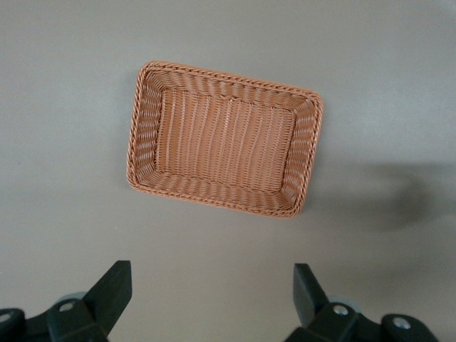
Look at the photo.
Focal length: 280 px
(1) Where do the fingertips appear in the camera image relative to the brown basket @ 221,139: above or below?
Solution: below
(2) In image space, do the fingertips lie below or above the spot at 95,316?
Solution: above
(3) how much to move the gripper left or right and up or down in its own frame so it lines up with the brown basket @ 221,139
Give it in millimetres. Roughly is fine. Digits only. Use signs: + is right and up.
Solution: [-9, 98]
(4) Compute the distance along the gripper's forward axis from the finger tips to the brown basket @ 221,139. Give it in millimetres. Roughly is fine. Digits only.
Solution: 421
